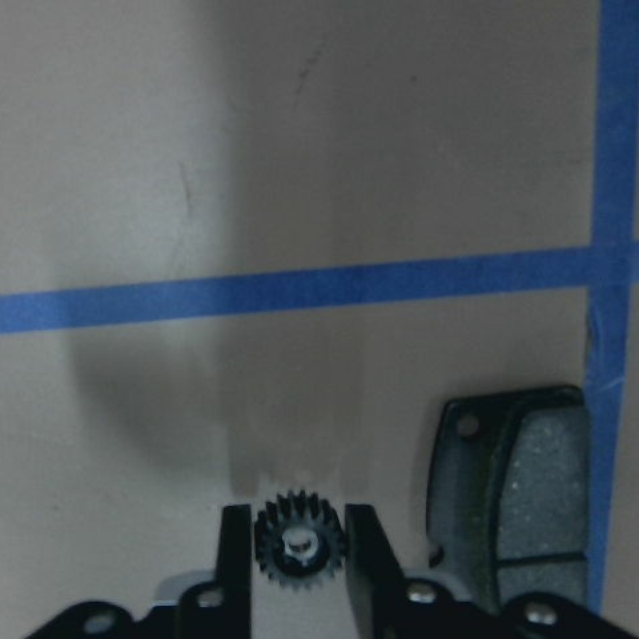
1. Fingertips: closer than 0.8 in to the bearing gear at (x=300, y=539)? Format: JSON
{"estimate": true}
